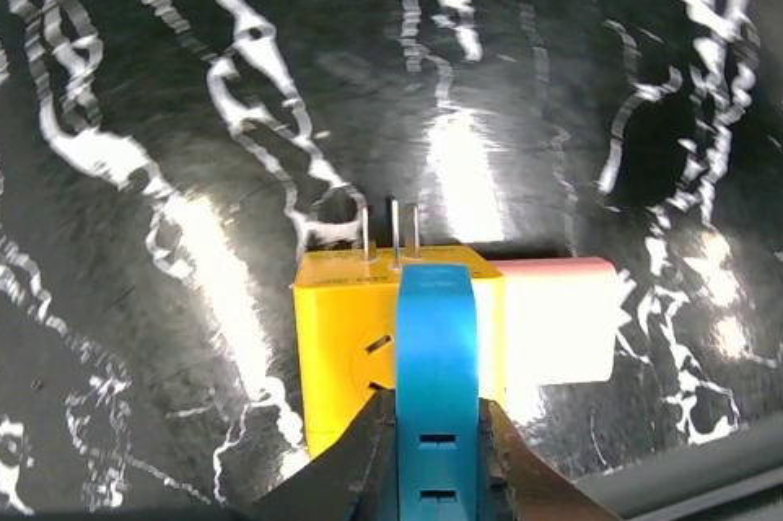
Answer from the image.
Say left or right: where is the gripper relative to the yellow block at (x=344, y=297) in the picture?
right
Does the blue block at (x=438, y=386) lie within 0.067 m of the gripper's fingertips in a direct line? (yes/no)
yes
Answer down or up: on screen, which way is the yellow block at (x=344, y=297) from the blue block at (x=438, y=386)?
up
